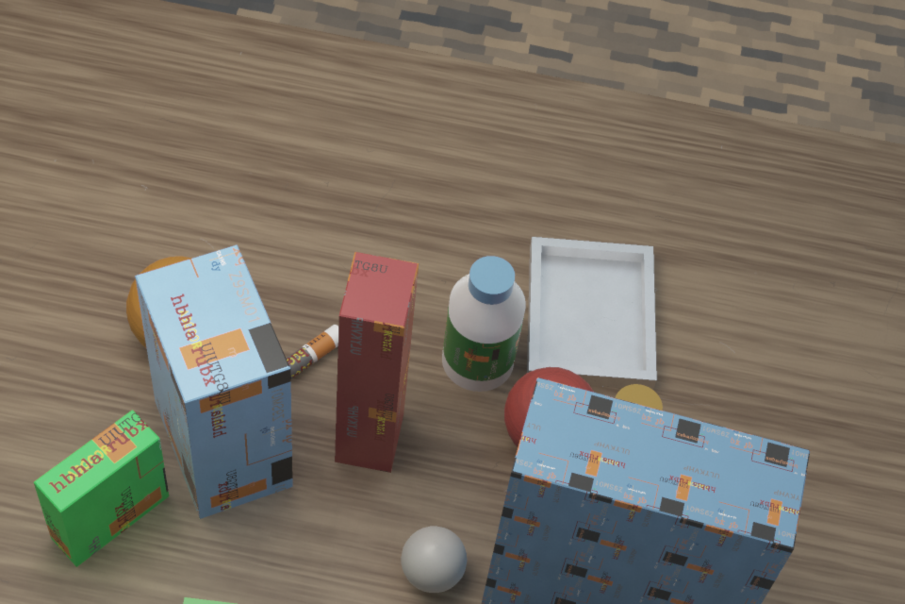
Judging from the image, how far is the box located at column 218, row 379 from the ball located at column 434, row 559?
about 18.9 cm
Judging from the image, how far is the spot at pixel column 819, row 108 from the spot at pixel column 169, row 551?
about 151.0 cm
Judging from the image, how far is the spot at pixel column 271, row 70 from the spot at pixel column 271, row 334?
about 37.8 cm
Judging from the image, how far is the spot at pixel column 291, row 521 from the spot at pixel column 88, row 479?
about 15.0 cm
